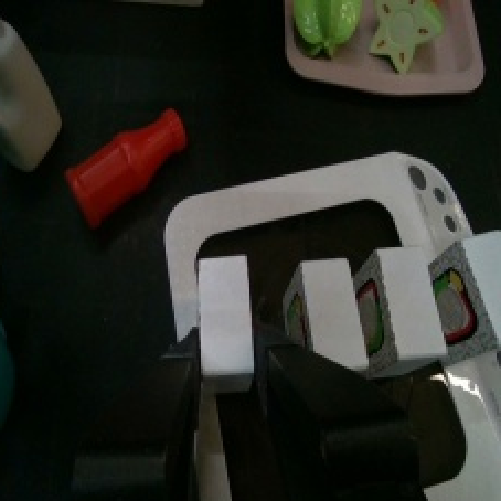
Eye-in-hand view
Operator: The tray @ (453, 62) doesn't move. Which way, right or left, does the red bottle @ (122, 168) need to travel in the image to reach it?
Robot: right
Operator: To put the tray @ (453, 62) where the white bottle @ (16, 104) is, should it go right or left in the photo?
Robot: left
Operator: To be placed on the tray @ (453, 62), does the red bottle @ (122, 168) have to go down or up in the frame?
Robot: up
